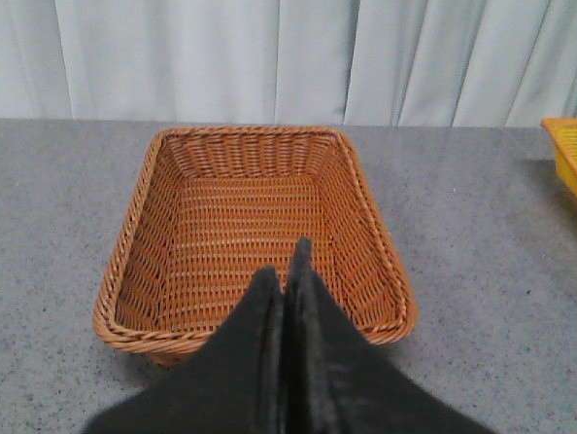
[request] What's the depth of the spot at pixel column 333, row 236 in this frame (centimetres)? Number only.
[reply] 52.0
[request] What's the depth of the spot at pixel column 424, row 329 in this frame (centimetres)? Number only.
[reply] 44.6
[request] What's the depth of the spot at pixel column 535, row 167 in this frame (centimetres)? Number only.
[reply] 70.5
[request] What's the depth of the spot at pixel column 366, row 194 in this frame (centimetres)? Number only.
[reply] 50.4
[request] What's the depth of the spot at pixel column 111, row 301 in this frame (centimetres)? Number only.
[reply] 36.5
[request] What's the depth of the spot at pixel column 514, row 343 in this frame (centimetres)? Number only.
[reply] 43.9
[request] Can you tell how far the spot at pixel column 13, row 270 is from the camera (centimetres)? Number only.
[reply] 48.3
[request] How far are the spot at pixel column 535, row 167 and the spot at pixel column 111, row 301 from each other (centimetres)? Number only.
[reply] 61.9
